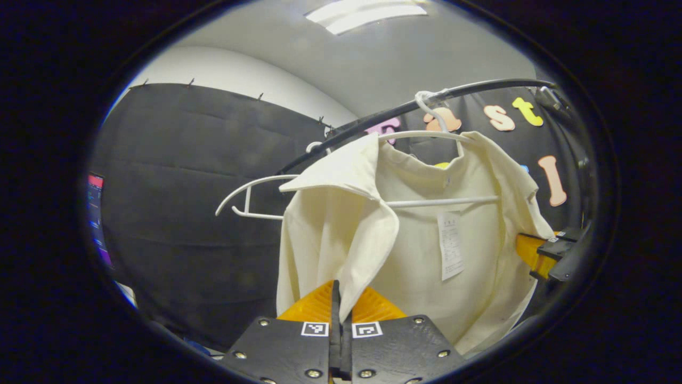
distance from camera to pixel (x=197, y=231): 61.9cm
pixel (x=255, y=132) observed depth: 100.7cm
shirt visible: Y
